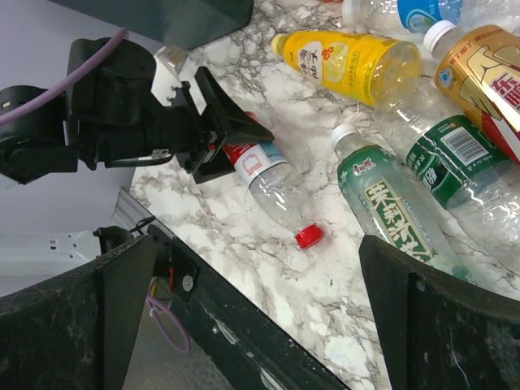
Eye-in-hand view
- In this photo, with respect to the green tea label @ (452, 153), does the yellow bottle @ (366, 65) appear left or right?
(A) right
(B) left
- B
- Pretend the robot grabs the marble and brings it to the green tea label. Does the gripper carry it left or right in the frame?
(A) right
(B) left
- A
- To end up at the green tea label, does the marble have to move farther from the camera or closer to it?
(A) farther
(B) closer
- B
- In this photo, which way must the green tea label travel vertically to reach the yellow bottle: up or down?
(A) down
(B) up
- B
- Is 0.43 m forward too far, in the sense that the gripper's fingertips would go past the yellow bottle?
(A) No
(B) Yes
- B
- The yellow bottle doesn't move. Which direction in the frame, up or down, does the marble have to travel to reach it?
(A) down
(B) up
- B
